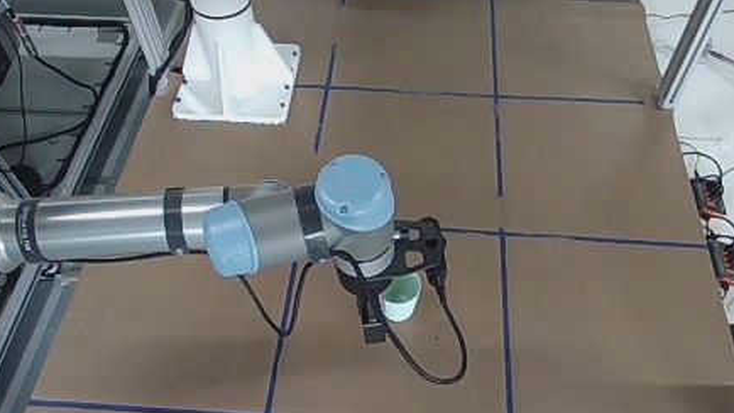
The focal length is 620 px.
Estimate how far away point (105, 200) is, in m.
0.731
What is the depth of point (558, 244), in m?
1.228
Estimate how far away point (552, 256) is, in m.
1.212
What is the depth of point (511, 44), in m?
1.573
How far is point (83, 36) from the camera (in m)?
2.772
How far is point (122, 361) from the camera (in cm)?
108.2
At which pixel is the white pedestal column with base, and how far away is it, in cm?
(235, 71), 138.3 cm
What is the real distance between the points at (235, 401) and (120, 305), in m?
0.300
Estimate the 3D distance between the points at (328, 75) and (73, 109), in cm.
145.6
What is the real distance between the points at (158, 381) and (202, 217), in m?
0.455
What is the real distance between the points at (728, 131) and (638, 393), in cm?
83.4
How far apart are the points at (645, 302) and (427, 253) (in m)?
0.595
